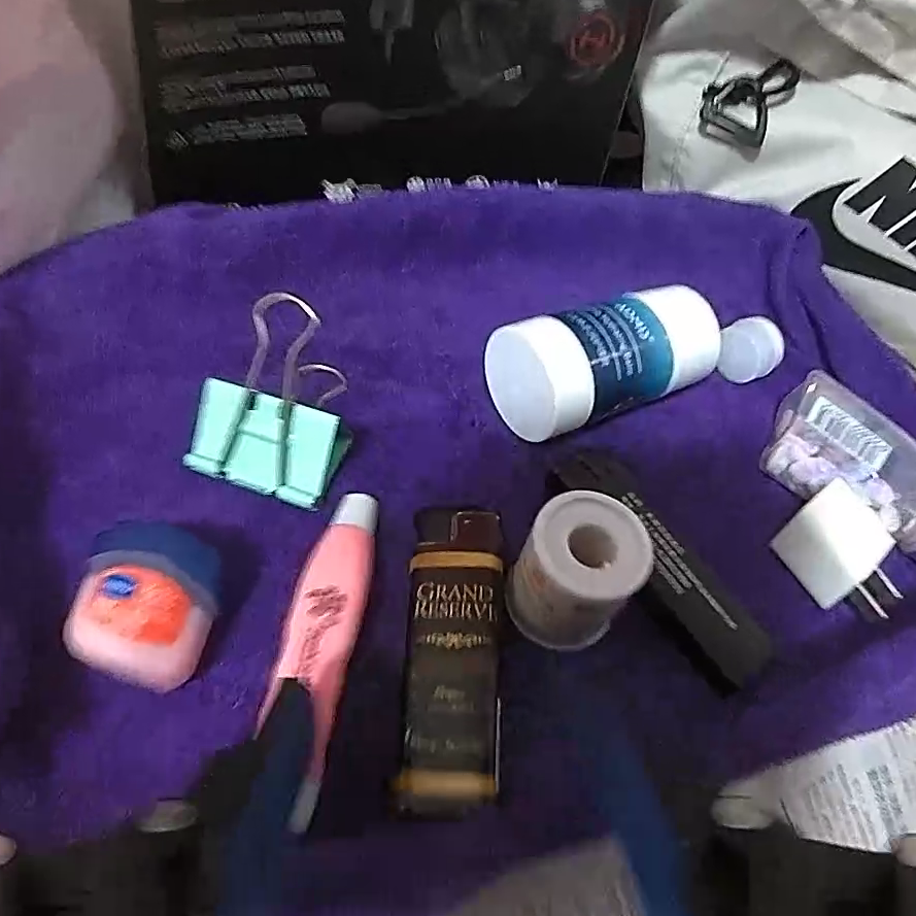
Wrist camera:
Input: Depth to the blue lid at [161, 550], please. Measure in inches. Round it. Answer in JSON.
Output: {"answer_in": 5}
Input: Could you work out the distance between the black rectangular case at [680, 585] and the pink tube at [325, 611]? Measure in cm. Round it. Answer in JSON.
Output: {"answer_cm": 9}
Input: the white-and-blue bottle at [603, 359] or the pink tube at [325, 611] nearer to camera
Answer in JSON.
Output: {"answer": "pink tube"}
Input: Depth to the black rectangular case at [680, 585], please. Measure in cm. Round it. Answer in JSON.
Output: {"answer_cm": 16}
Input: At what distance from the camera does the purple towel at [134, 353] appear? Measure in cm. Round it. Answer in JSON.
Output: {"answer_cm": 19}
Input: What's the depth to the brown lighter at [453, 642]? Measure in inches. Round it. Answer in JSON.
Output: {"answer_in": 6}
